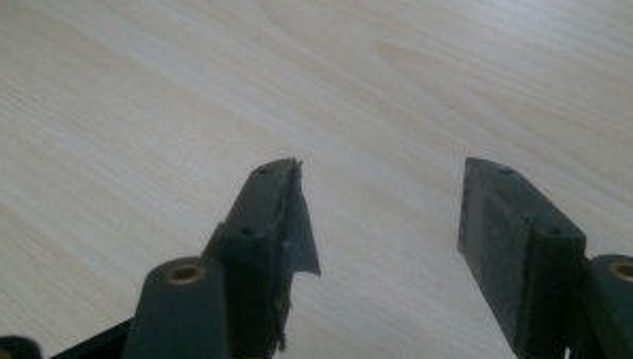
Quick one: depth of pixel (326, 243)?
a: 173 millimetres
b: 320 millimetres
a
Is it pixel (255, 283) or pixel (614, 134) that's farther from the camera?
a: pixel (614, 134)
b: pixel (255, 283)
a
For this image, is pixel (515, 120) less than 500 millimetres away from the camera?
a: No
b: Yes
b
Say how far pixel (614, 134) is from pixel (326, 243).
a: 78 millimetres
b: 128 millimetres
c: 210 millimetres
b
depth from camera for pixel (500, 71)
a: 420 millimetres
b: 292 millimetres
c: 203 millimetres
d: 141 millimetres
c
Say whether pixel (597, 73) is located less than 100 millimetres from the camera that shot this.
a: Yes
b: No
b
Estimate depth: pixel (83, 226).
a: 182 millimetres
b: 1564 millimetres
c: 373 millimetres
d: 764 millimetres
a
